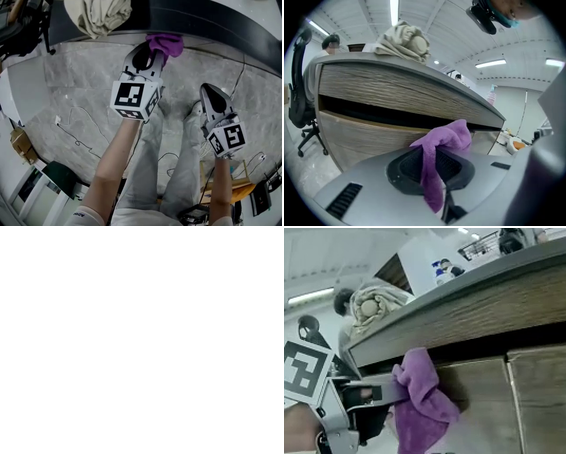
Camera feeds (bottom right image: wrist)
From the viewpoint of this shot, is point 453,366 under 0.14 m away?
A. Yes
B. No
B.

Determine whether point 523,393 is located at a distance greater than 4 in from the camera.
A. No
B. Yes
B.

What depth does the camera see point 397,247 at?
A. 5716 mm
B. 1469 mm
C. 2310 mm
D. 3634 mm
D.

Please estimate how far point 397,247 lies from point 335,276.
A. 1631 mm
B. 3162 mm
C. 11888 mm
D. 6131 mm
A.

